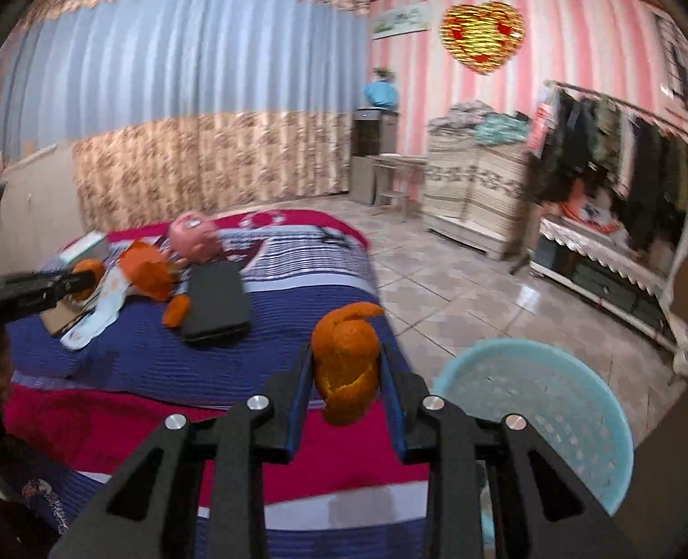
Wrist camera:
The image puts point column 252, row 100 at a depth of 81 inches.
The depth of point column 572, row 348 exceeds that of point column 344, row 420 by 33 inches.
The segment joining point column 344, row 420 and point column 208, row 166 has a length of 102 inches.
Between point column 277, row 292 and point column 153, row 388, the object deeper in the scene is point column 277, row 292.
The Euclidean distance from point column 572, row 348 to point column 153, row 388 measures 58 inches.
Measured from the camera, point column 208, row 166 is 84 inches away.
